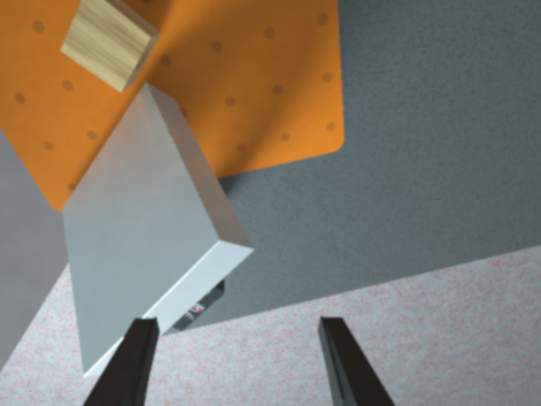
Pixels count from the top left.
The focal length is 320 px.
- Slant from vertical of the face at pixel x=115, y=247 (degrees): 28 degrees
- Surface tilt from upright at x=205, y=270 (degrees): 62 degrees
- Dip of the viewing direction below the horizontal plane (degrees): 60 degrees
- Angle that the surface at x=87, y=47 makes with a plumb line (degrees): 90 degrees
